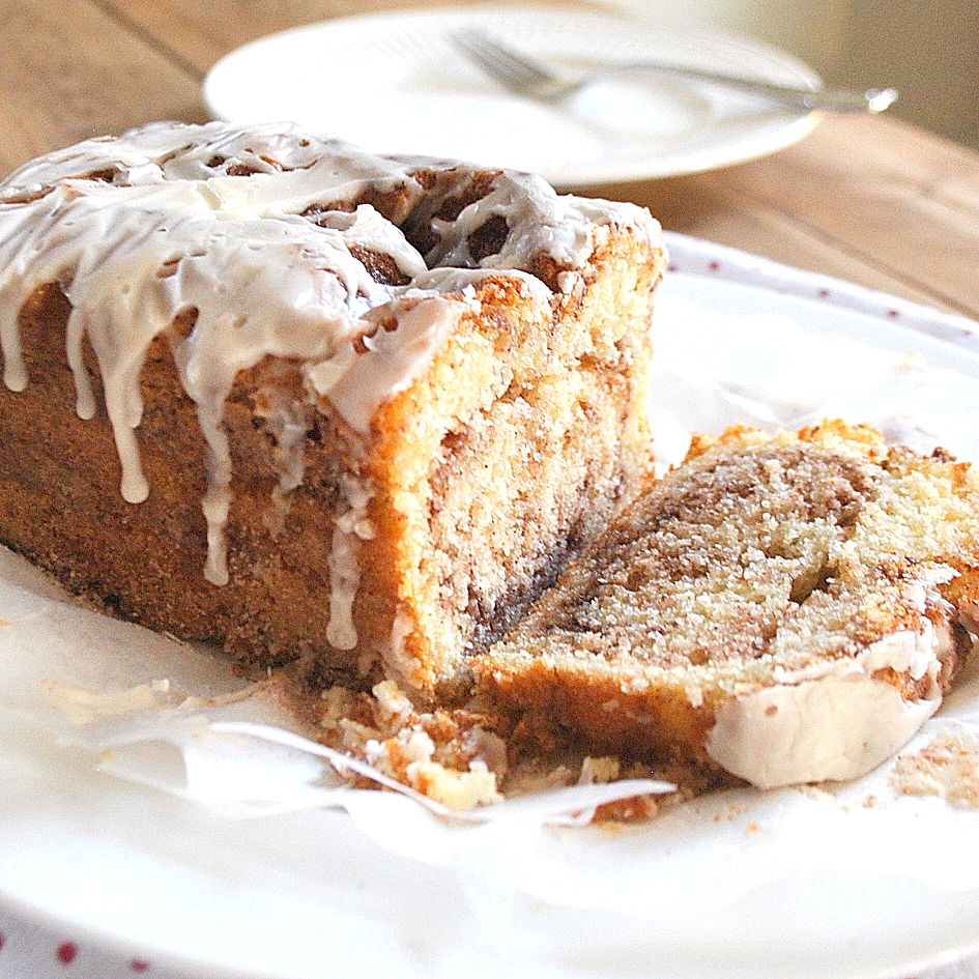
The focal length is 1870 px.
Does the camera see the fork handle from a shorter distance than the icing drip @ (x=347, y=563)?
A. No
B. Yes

A.

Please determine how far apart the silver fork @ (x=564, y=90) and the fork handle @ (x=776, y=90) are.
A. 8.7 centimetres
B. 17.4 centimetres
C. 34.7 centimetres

A.

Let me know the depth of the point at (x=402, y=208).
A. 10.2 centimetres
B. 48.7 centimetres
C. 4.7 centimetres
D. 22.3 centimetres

B.

